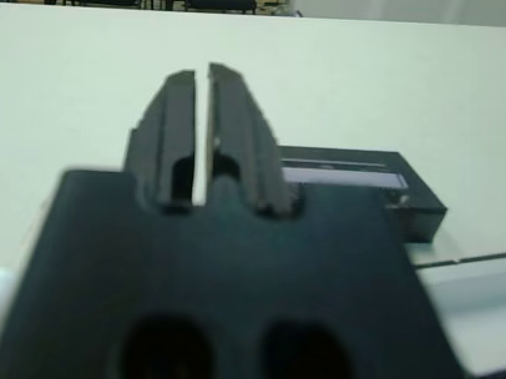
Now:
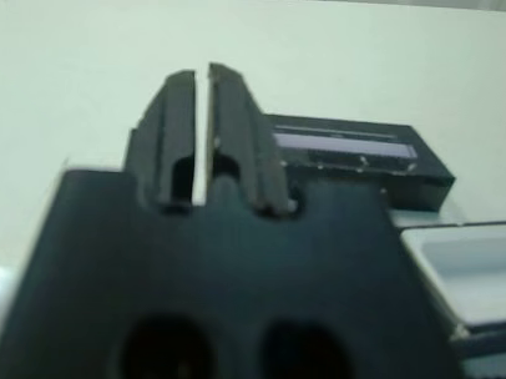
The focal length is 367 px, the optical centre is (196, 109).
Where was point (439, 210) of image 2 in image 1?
[432, 240]
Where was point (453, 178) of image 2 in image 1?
[445, 209]
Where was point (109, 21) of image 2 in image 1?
[86, 43]
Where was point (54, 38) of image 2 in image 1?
[28, 62]
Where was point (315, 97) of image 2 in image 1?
[300, 121]
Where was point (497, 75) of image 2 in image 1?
[473, 91]
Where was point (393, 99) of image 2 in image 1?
[376, 120]
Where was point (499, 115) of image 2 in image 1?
[479, 134]
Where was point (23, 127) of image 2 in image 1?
out of view
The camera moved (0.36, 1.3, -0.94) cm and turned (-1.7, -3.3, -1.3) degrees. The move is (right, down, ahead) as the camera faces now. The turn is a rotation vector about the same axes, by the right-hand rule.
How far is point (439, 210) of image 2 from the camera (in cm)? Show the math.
Match in image 1: (432, 240)
Lens distortion: small
With the camera's turn undone = (432, 240) rotated by (1.7, 3.3, 1.3) degrees = (457, 238)
Parallax in y = 238 - 210 = 28 px
Pixels from centre = 238 - 109 = 129 px
Depth = (focal length · move down - pixels from centre · move ahead) / parallax = (367 · 1.3 - 129 · (-0.94)) / 28 = (477.1 - (-121.26)) / 28 = 598.36 / 28 = 21.4 cm
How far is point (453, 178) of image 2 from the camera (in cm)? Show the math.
Match in image 1: (445, 209)
Lens distortion: small
With the camera's turn undone = (445, 209) rotated by (1.7, 3.3, 1.3) degrees = (473, 207)
Parallax in y = 207 - 178 = 29 px
Pixels from centre = 207 - 109 = 98 px
Depth = (focal length · move down - pixels from centre · move ahead) / parallax = (367 · 1.3 - 98 · (-0.94)) / 29 = (477.1 - (-92.12)) / 29 = 569.22 / 29 = 19.6 cm
